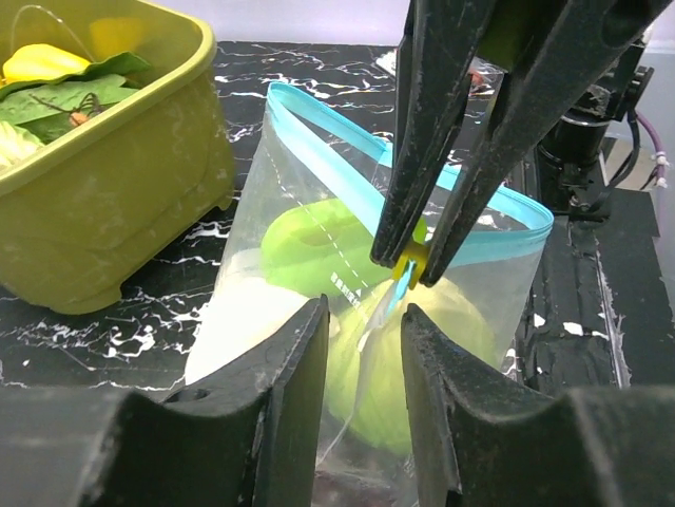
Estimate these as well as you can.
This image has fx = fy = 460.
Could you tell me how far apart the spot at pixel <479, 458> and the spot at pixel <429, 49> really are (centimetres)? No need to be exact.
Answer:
roughly 8 cm
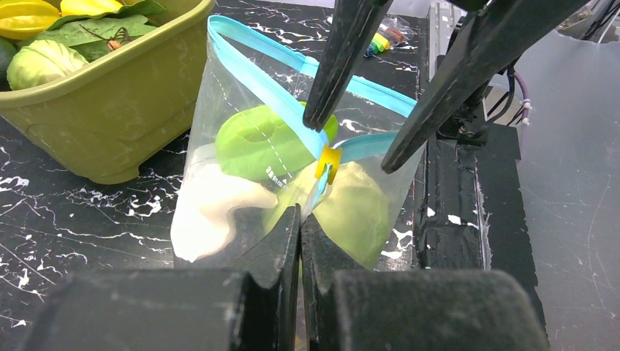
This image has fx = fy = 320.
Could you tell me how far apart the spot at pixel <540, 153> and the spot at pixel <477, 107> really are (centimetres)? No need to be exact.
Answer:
roughly 11 cm
